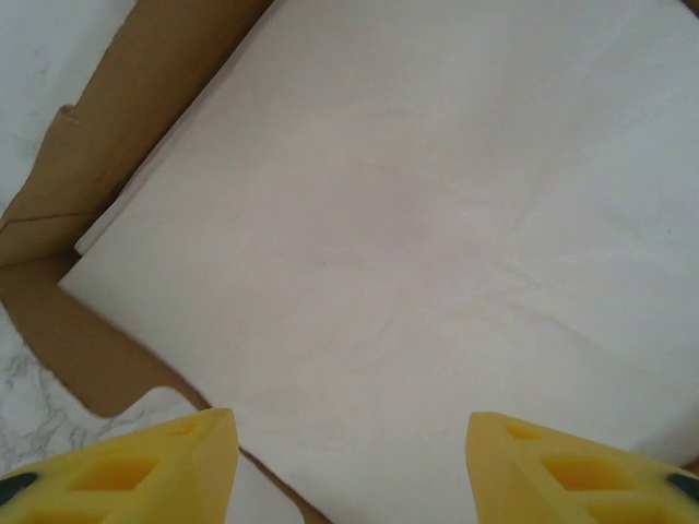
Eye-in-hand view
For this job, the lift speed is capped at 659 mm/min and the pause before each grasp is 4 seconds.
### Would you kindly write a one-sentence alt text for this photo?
An open cardboard box lined with pale paper, viewed from above between two gripper jaws.

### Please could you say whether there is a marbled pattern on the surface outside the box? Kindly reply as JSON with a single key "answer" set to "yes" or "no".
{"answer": "yes"}

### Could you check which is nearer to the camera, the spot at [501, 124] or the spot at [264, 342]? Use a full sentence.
Comparing the spot at [501, 124] with the spot at [264, 342], the nearer to the camera is the spot at [501, 124].

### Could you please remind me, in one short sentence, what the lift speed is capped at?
The lift speed is capped at 659 mm/min.

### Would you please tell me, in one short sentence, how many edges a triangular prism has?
A triangular prism has nine edges.

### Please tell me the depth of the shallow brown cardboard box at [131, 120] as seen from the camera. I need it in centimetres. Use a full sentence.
The shallow brown cardboard box at [131, 120] appears at a camera distance of 13.1 cm.

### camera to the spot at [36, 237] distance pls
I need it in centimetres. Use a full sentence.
From where the picture was taken, the spot at [36, 237] is about 14.0 cm away.

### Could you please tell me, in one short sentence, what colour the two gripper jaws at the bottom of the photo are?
The two gripper jaws are yellow.

